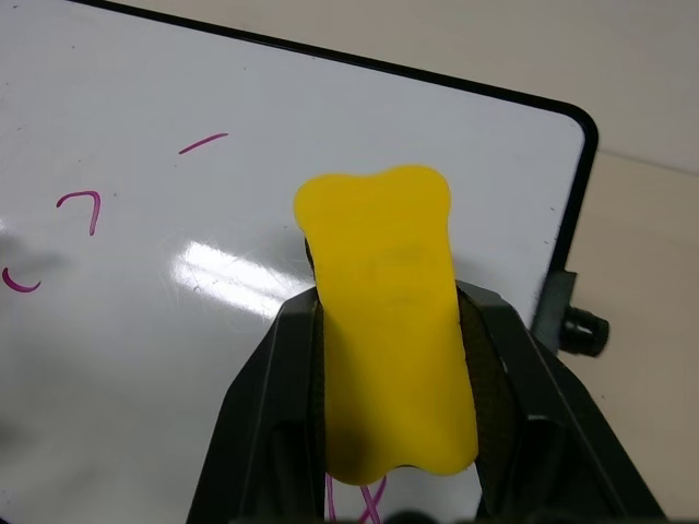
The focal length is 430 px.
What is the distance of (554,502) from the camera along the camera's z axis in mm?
63

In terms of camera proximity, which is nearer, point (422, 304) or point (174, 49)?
point (422, 304)

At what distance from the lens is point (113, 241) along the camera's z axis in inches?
6.51

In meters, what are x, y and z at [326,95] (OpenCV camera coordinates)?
(-0.007, -0.067, 0.174)

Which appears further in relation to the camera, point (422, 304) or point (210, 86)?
point (210, 86)

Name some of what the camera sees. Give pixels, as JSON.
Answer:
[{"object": "crossed squiggle", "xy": [367, 502]}]

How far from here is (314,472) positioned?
6.5 cm

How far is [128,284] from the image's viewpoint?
0.159 meters

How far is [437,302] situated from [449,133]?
0.093m

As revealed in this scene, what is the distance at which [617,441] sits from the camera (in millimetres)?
61

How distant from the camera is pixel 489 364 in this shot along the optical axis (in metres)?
0.074

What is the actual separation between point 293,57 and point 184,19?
5.9 centimetres

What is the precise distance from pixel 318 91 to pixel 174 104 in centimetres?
6.2

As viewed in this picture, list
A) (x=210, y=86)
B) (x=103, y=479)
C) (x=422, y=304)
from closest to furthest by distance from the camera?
(x=422, y=304) → (x=103, y=479) → (x=210, y=86)

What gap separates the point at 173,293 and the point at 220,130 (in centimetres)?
6.8

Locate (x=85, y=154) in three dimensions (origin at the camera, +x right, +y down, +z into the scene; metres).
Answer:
(-0.109, -0.045, 0.180)

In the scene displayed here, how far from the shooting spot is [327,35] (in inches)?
7.32

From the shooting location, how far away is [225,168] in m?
0.169
